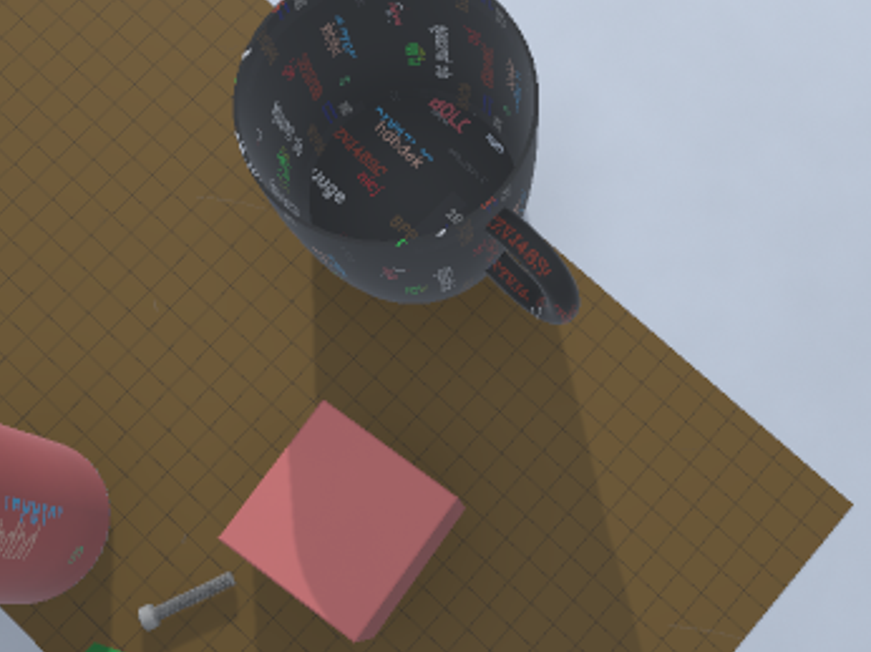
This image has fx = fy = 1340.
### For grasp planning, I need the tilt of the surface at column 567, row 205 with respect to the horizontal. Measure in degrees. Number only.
0

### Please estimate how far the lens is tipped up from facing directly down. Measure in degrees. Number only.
12

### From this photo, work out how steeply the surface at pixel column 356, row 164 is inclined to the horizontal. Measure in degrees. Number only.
0

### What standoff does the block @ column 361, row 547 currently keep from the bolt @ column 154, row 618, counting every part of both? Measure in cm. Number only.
1

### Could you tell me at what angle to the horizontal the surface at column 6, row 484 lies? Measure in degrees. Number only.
90

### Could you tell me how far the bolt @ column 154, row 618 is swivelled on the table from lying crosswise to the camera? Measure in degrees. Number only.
24

